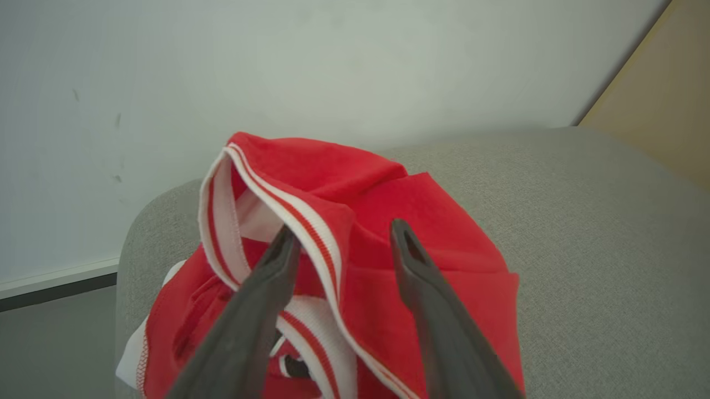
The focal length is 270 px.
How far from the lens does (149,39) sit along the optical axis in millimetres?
288

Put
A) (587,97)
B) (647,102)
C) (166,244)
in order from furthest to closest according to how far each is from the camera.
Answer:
(587,97) > (647,102) > (166,244)

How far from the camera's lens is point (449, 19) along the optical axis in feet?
1.303

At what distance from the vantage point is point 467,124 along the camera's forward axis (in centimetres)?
58.3

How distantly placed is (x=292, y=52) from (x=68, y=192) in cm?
37.6

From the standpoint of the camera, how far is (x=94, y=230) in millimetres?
428

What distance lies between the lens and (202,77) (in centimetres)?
33.6

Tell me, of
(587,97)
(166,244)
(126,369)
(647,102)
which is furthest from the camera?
(587,97)

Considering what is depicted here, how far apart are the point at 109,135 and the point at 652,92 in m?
1.061

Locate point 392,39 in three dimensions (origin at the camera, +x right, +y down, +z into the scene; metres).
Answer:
(0.053, -0.264, 0.391)

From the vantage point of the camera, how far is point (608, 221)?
1.080ft

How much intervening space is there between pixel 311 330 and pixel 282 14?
0.372m

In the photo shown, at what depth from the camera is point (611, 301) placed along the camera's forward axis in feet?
0.823

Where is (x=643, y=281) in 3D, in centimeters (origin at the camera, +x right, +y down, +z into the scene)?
(31.0, 6.7, 27.5)

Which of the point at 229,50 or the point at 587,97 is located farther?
the point at 587,97

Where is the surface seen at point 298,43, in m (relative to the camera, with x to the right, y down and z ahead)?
(-0.076, -0.231, 0.350)

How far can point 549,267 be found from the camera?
26.7cm

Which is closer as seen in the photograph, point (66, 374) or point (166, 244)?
point (166, 244)

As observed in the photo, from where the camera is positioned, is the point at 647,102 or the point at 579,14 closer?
the point at 579,14

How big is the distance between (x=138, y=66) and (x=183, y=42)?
0.195 ft

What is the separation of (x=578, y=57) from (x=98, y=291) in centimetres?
108.9

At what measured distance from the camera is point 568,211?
329 millimetres

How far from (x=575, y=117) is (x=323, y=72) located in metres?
0.734
